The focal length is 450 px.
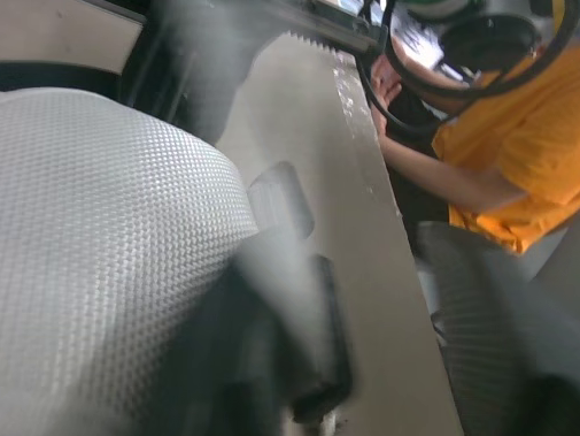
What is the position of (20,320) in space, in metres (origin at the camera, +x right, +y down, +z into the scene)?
(-0.037, 0.014, 0.063)

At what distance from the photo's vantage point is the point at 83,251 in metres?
0.073

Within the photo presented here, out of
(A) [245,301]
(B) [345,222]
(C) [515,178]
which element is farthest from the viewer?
(C) [515,178]

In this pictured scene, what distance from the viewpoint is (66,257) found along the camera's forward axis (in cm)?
7.1

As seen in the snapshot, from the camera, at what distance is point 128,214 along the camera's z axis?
0.269 feet

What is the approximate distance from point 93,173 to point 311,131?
0.570 ft

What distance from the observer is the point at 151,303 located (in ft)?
0.233

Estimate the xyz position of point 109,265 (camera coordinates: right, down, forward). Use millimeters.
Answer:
(-29, 7, 74)

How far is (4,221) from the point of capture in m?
0.070

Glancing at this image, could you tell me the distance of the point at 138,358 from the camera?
0.217 ft

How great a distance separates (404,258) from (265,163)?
0.270ft

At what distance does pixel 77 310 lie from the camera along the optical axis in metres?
0.067

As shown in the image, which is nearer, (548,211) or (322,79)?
(322,79)

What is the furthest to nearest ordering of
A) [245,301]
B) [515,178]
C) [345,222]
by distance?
1. [515,178]
2. [345,222]
3. [245,301]

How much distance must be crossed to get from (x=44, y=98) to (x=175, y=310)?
5.2 centimetres

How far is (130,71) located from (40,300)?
0.287 ft

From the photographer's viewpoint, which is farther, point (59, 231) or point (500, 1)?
point (500, 1)

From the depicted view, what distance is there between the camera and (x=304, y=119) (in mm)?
251

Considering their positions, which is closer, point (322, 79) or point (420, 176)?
point (322, 79)

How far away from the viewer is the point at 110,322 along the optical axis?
0.217 ft

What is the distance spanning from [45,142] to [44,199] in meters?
0.014

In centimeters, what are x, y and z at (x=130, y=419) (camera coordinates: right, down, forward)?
(-2.2, 2.7, 6.2)

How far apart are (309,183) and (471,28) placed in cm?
15.3
